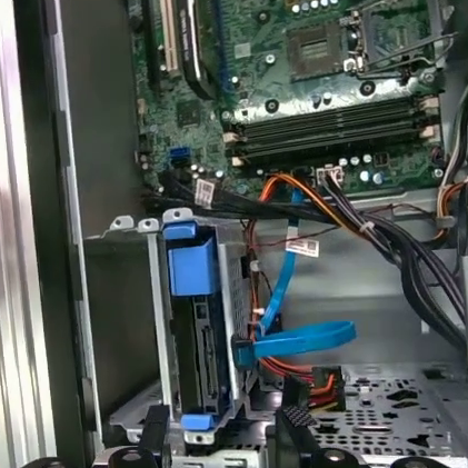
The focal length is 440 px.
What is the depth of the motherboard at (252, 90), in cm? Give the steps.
Physical span ~ 25.1 cm
Edges: (136, 90), (440, 90)
Span in the image = 440 - 136 = 304 px
Distance from the camera = focal length * physical span / span in the image = 440 * 25.1 / 304 = 36.3 cm
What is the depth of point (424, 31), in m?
0.331
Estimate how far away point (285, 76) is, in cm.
36.3
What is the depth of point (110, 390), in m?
0.295
